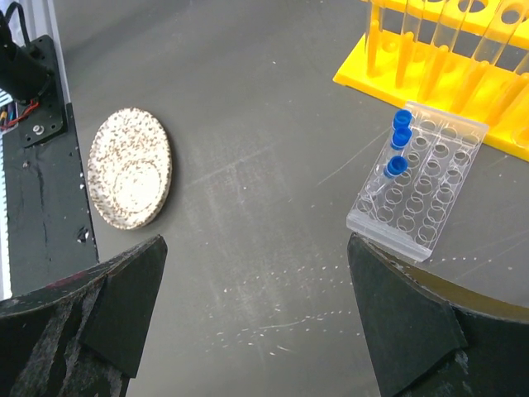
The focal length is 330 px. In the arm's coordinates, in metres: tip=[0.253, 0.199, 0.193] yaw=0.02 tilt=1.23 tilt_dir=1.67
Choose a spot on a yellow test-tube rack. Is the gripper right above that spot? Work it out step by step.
Yellow test-tube rack: at (478, 84)
Where the gripper would land: (296, 284)
Offset right in the picture ≈ 0.170 m
Offset up in the picture ≈ 0.159 m
Picture right, in the arm's axes = (cos(yaw), sin(yaw)) = (cos(0.02), sin(0.02)) = (1.000, 0.020)
Picture up, in the arm's axes = (-sin(yaw), cos(yaw)) = (-0.020, 1.000)
Move = offset right × picture right + offset up × picture up = 0.170 × (1.000, 0.020) + 0.159 × (-0.020, 1.000) = (0.167, 0.162) m
Goal = tip + move = (0.253, 0.199) + (0.167, 0.162) = (0.420, 0.361) m
Distance to move = √(0.167² + 0.162²) = 0.233 m
Lined up (within 0.02 m)? 0.233 ≥ 0.02, so no
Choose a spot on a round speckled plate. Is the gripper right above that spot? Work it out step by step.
Round speckled plate: at (129, 161)
Where the gripper would land: (296, 284)
Offset right in the picture ≈ -0.204 m
Offset up in the picture ≈ 0.153 m
Picture right, in the arm's axes = (cos(yaw), sin(yaw)) = (cos(0.02), sin(0.02)) = (1.000, 0.020)
Picture up, in the arm's axes = (-sin(yaw), cos(yaw)) = (-0.020, 1.000)
Move = offset right × picture right + offset up × picture up = -0.204 × (1.000, 0.020) + 0.153 × (-0.020, 1.000) = (-0.207, 0.149) m
Goal = tip + move = (0.253, 0.199) + (-0.207, 0.149) = (0.046, 0.348) m
Distance to move = √((-0.207)² + 0.149²) = 0.255 m
Lined up (within 0.02 m)? 0.255 ≥ 0.02, so no
